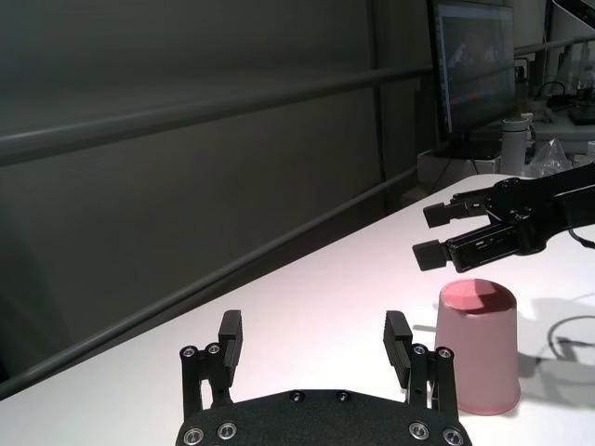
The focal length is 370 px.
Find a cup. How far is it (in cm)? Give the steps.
Position in the image: (479, 347)
Edges: (474, 279), (479, 415)
Span in pixels = sqrt((479 - 474)^2 + (415 - 279)^2) = 136 px
Real span ≈ 10.1 cm
Distance = focal length * real span / span in pixels = 370 * 10.1 / 136 = 27.5 cm
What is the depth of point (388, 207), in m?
1.574
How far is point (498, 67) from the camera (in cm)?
123.3
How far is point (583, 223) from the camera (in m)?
0.220
